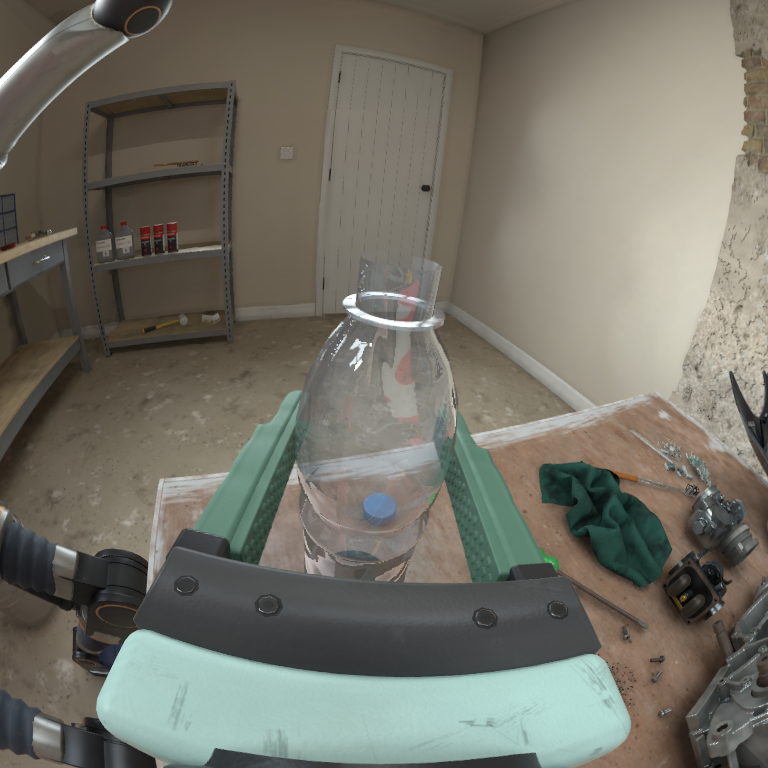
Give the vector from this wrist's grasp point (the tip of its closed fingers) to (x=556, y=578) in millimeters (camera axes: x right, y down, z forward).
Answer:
(41, 25, -109)

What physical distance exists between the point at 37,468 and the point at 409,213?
9.028ft

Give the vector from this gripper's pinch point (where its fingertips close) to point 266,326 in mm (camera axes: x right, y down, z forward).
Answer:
(-814, -416, 2164)

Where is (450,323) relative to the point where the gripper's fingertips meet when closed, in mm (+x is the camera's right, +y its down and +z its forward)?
(532, -494, 2551)

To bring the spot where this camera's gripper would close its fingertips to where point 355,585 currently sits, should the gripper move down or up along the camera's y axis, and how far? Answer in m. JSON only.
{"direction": "down", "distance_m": 0.020}

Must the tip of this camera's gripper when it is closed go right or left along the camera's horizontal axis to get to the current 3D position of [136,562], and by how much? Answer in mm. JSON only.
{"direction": "left", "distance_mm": 402}

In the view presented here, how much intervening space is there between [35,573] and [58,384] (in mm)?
1851

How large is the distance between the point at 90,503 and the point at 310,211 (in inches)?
83.83

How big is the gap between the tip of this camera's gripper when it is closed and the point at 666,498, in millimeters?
474

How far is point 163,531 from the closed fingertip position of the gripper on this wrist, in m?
0.273

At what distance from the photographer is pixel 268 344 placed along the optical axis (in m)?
2.083

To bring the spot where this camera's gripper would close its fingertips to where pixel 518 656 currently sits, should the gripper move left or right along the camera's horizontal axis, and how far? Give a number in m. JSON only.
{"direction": "right", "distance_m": 0.027}

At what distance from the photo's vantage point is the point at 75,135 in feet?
4.057

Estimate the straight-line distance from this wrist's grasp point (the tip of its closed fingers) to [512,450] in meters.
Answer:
0.340

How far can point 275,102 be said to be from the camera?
5.531 feet

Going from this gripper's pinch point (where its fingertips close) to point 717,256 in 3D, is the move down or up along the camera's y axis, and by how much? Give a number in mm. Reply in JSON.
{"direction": "up", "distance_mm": 523}

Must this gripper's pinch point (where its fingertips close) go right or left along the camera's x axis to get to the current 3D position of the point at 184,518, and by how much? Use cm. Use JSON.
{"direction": "left", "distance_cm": 19.7}

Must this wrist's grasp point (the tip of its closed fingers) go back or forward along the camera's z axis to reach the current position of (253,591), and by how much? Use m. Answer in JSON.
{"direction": "back", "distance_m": 0.118}

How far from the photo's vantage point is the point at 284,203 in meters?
2.085

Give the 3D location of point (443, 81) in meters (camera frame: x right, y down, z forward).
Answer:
(0.444, -2.255, 1.906)
